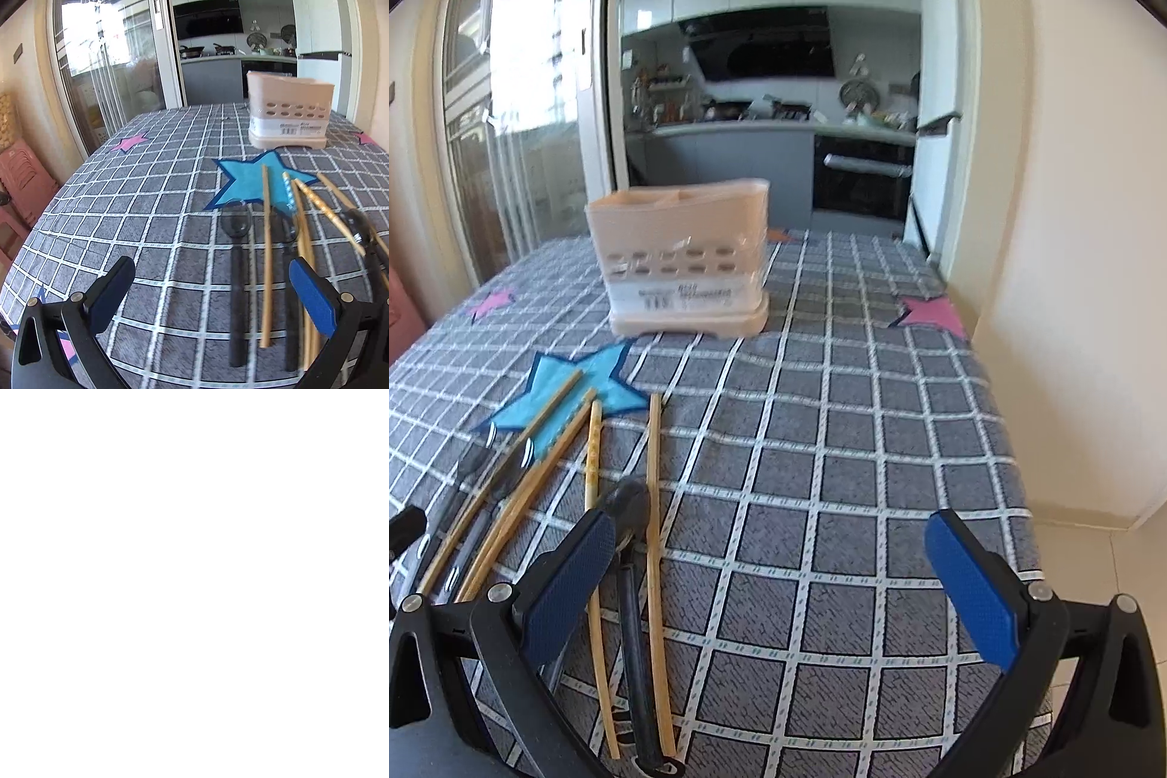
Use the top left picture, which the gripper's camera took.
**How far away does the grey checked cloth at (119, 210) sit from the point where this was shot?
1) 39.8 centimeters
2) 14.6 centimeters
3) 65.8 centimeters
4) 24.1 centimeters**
4) 24.1 centimeters

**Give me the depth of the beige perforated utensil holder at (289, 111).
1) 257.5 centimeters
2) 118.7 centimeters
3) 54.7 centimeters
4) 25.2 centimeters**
4) 25.2 centimeters

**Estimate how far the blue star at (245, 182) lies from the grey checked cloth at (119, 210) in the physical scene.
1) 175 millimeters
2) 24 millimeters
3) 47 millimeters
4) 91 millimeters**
1) 175 millimeters

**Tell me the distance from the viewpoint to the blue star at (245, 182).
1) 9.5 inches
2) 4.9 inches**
1) 9.5 inches

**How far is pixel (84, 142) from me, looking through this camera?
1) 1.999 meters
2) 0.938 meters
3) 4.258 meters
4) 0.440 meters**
2) 0.938 meters

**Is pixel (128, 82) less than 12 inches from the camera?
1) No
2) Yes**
1) No

